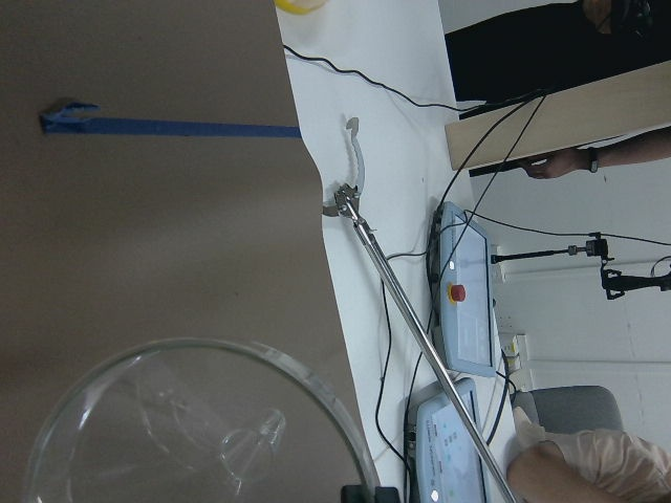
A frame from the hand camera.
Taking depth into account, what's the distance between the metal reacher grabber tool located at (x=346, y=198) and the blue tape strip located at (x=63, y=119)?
15.9 in
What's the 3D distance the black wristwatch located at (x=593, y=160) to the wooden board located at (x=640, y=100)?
20.0 in
